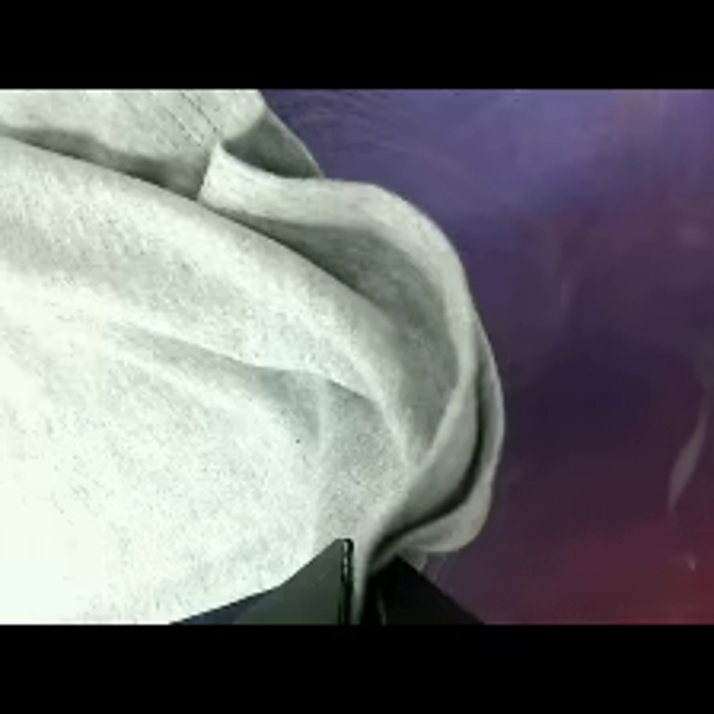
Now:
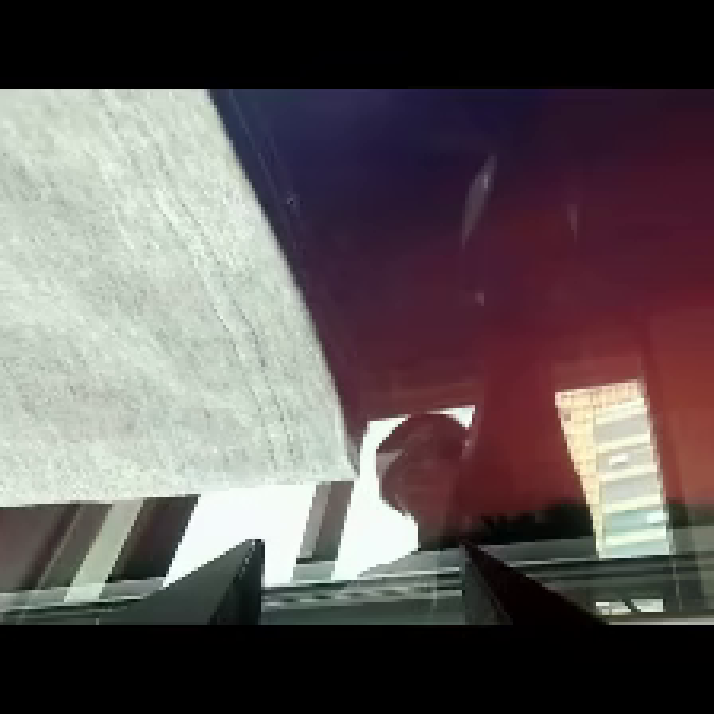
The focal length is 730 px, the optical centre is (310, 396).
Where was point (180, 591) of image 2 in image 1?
on the gripper
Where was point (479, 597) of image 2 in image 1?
on the gripper
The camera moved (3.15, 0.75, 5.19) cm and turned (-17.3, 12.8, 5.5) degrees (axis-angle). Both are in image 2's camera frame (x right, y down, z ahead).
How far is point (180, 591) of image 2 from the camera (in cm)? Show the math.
In image 1: it moves with the camera, so can't triangulate
Estimated depth ≈ 15.1 cm
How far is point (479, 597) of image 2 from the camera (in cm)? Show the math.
In image 1: it moves with the camera, so can't triangulate
Estimated depth ≈ 16.8 cm
